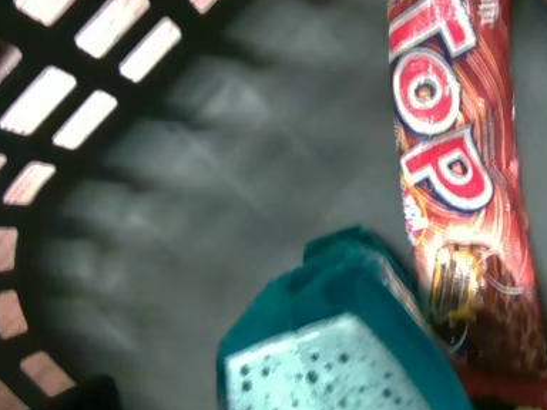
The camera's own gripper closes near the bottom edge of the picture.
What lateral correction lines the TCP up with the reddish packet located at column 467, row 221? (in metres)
0.048 metres to the right

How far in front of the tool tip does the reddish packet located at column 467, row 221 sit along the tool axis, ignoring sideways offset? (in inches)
3.4 inches

